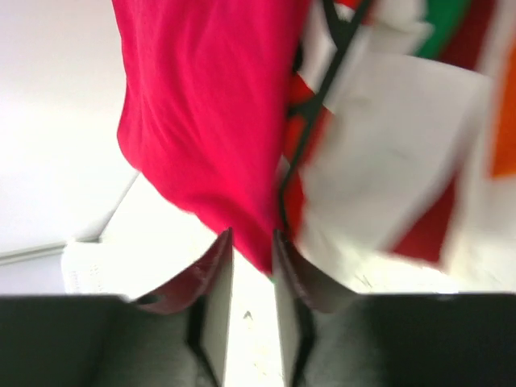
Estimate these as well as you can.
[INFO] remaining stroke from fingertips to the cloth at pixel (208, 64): 6.9 centimetres
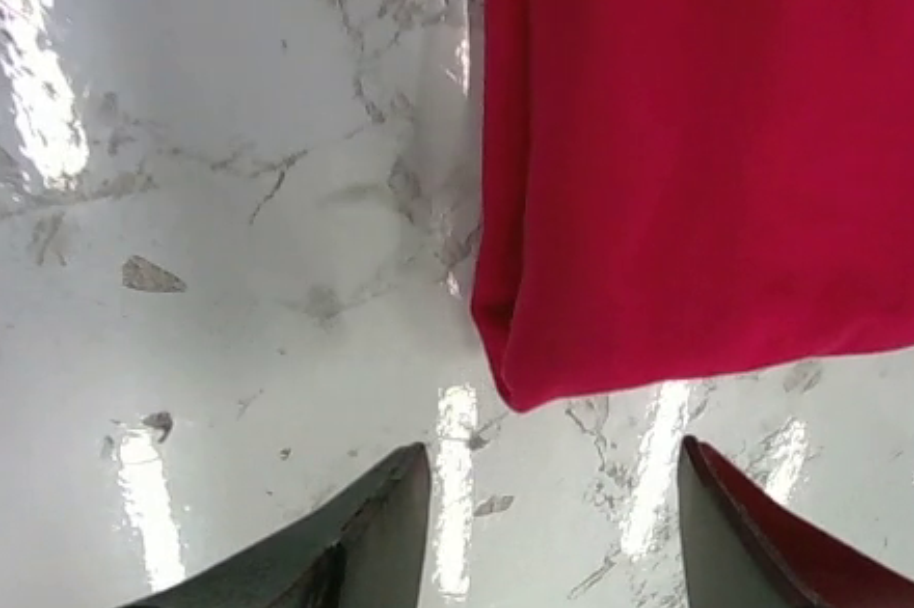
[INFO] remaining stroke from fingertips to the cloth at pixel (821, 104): 5.7 centimetres
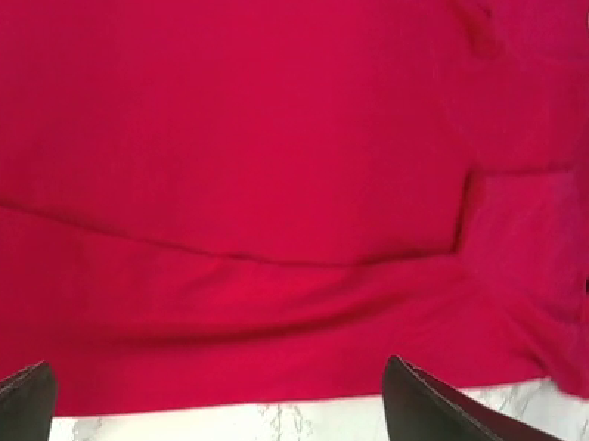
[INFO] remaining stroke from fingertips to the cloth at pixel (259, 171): 21.7 centimetres
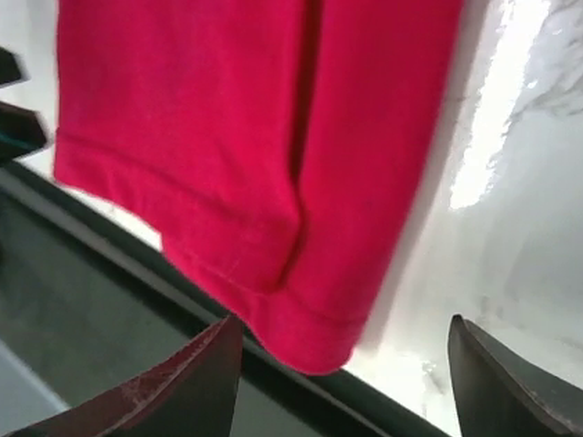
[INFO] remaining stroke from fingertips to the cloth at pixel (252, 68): 8.1 centimetres
